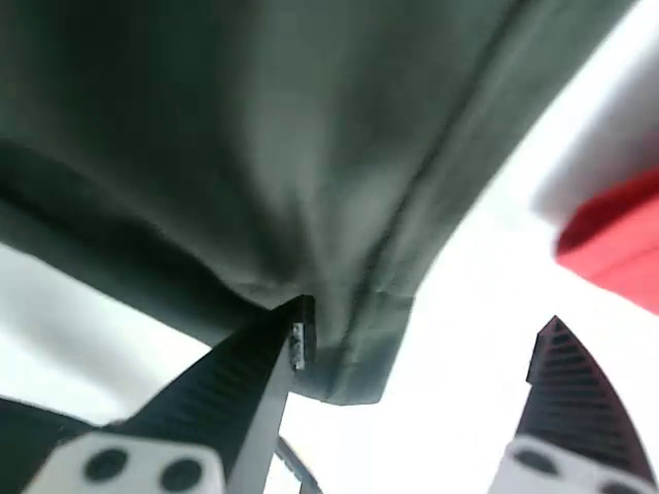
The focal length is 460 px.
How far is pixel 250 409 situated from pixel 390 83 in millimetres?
76

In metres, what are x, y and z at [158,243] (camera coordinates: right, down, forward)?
(-0.060, -0.001, 0.154)

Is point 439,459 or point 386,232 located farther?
point 439,459

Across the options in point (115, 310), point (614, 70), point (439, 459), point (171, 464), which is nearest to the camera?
point (171, 464)

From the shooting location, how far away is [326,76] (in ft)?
0.35

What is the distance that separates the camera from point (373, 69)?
103 mm

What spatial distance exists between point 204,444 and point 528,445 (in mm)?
55

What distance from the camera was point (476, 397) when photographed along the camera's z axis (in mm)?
184

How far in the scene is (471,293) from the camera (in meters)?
0.14

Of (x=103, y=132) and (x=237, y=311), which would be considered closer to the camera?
(x=103, y=132)

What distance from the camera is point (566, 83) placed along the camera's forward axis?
0.10m

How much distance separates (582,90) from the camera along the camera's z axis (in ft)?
0.33

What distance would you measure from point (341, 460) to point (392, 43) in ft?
0.70

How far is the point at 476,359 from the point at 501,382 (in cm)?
1.6

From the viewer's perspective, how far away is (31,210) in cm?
15.2

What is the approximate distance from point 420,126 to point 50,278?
0.15 metres

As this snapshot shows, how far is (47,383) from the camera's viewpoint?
0.803 ft

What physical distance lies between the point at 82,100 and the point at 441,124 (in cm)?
9.3

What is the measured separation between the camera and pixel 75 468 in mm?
70

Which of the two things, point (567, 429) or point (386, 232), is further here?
point (386, 232)

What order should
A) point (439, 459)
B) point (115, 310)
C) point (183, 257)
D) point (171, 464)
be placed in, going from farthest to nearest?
1. point (439, 459)
2. point (115, 310)
3. point (183, 257)
4. point (171, 464)

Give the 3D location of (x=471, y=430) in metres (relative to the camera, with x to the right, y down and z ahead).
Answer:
(0.057, 0.079, 0.201)

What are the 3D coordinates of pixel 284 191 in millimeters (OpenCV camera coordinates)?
(-16, -16, 130)
